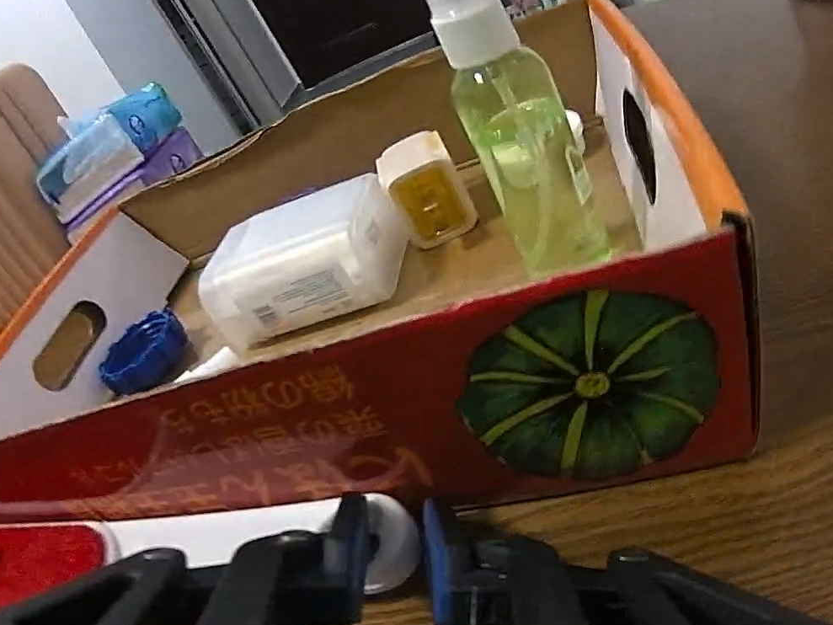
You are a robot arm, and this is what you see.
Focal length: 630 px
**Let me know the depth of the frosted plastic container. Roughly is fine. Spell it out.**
twenty-five centimetres

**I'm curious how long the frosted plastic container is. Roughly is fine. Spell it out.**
ten centimetres

